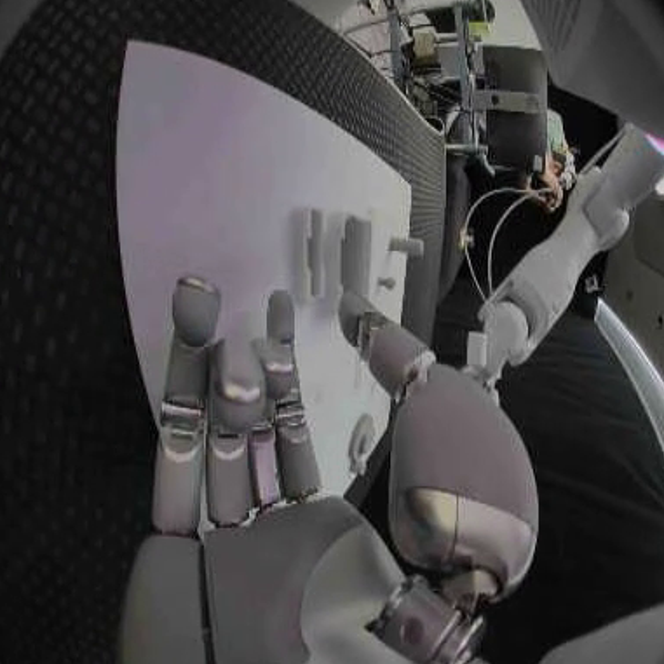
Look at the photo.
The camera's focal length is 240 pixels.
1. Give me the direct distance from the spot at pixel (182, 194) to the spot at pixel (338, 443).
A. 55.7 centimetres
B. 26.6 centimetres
B. 26.6 centimetres
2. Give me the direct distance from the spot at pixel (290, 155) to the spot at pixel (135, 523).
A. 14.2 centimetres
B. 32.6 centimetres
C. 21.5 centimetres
C. 21.5 centimetres
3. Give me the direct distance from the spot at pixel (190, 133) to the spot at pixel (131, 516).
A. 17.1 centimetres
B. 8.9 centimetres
A. 17.1 centimetres
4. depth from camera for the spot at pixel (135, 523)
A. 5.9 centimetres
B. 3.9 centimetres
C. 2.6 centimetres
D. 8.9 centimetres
D. 8.9 centimetres
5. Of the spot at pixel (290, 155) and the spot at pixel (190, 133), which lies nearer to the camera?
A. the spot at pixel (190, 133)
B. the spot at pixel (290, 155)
A. the spot at pixel (190, 133)
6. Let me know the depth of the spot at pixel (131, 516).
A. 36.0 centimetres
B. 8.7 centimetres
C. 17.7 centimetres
B. 8.7 centimetres
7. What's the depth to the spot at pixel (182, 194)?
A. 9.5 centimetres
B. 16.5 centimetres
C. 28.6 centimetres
A. 9.5 centimetres
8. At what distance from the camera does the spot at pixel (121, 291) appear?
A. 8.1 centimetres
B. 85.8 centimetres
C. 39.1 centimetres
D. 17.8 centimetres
A. 8.1 centimetres
